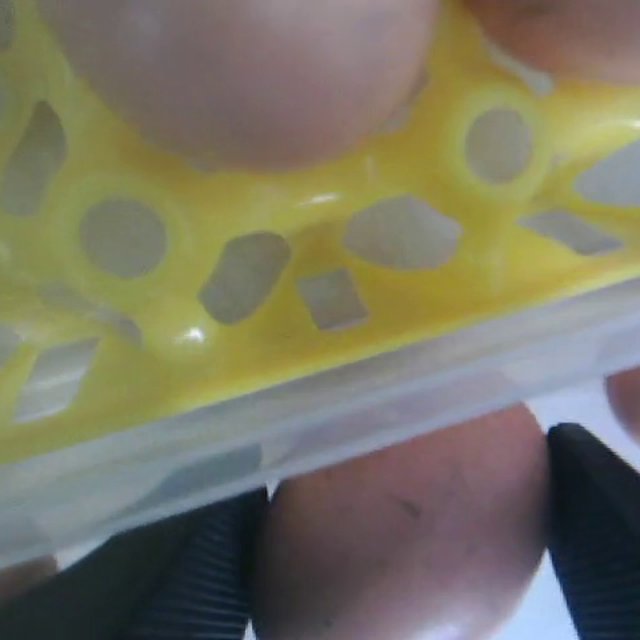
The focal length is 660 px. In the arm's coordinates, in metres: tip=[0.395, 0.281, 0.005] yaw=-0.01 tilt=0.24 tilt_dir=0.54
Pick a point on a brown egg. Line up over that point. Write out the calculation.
Brown egg: pixel (411, 540)
Spot straight below the gripper: (403, 478)
Gap right in the picture ≈ -0.005 m
Gap up in the picture ≈ 0.005 m (measured in the arm's xy plane; from this camera angle, the point appears below the landing spot)
Picture right, in the arm's axes = (cos(yaw), sin(yaw)) = (cos(-0.01), sin(-0.01)) = (1.000, -0.010)
Picture up, in the arm's axes = (-sin(yaw), cos(yaw)) = (0.010, 1.000)
Move = gap right × picture right + gap up × picture up = -0.005 × (1.000, -0.010) + 0.005 × (0.010, 1.000) = (-0.005, 0.005) m
New position = tip + move = (0.395, 0.281) + (-0.005, 0.005) = (0.390, 0.286) m
Length of the move = √((-0.005)² + 0.005²) = 0.007 m
Lined up already (within 0.02 m)? 0.007 < 0.02, so yes
